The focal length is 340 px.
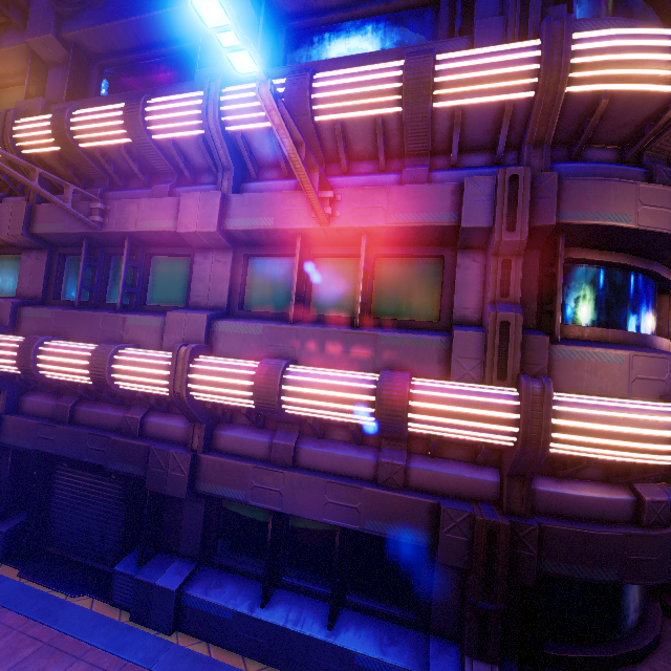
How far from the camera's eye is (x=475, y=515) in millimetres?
4422

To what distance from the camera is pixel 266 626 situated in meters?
5.32

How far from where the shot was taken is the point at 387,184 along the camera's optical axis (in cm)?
566

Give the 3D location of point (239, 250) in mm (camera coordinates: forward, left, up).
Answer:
(6637, 1898, 1690)

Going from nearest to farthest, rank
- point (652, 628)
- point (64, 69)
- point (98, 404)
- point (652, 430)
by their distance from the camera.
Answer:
point (652, 430) → point (652, 628) → point (98, 404) → point (64, 69)

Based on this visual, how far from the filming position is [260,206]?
19.6 ft

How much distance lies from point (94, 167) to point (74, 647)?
28.9 feet

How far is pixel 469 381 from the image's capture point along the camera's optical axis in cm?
468

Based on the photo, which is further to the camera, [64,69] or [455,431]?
[64,69]

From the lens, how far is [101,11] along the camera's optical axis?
295 inches

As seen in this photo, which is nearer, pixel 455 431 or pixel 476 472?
pixel 455 431

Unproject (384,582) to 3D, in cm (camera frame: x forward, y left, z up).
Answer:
(557, -81, -410)

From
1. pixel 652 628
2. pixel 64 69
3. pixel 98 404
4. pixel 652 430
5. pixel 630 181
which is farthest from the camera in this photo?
pixel 64 69

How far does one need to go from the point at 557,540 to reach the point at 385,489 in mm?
2277

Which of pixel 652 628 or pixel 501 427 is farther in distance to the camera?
pixel 652 628

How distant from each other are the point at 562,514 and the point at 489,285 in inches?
130

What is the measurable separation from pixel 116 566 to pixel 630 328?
9.89 m

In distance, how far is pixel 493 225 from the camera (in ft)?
15.4

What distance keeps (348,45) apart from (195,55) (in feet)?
11.9

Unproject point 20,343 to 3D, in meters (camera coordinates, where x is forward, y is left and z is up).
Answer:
(6.47, 6.07, -0.15)

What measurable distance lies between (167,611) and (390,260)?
23.4ft

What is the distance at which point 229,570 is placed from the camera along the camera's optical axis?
6.14m

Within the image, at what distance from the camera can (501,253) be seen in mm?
4645
